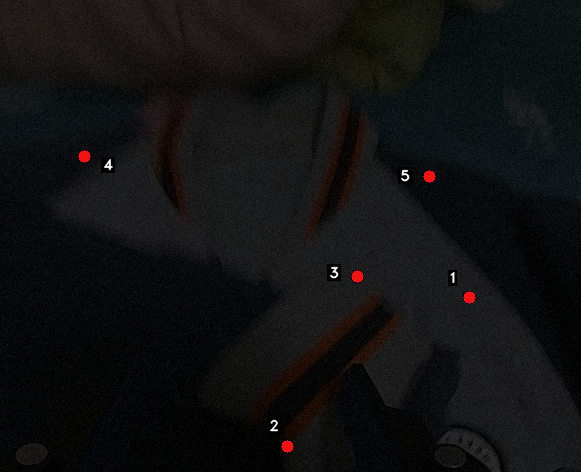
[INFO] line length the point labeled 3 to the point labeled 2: 8.7 centimeters
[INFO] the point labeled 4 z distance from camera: 24.4 centimeters
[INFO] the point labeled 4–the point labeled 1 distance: 23.0 centimeters
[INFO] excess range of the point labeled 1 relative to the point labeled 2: 6.0 centimeters
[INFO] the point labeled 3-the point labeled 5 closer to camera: The point labeled 3
